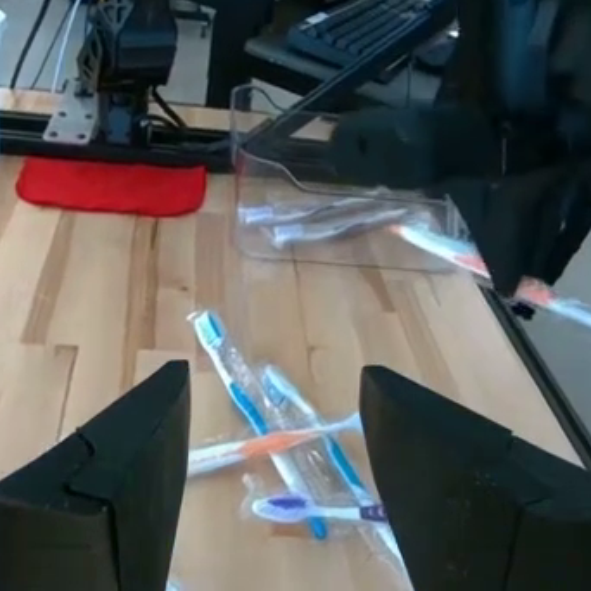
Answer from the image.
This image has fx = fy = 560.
Prompt: Tell me whether the jaws would still fall short of the toothbrush at pixel (211, 457) once pushed 12 centimeters along their axis. (Y/N)
Response: Y

Prompt: Is the toothbrush at pixel (211, 457) leftwards compared to the claw? (Y/N)
Response: Y

Prompt: Gripper vs the toothbrush at pixel (211, 457) in the camera picture: move up or move down to point straight at it?
Response: Down

